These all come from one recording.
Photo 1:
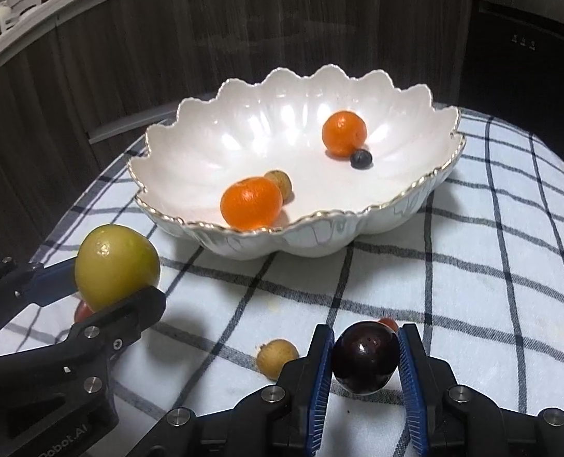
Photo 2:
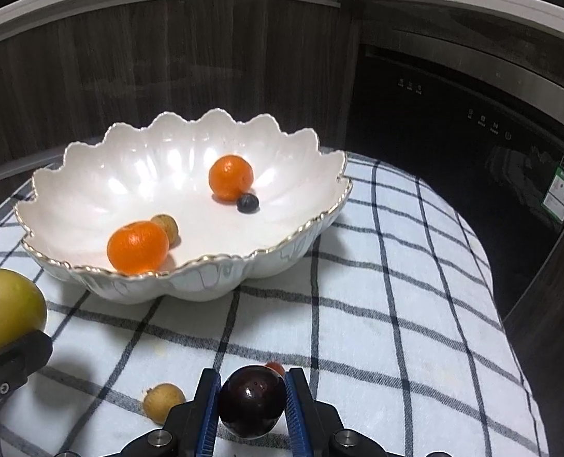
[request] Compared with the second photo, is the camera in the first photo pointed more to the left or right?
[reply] Left.
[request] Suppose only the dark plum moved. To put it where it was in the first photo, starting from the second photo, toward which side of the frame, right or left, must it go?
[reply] Right.
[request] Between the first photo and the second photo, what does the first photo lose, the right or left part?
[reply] Right.
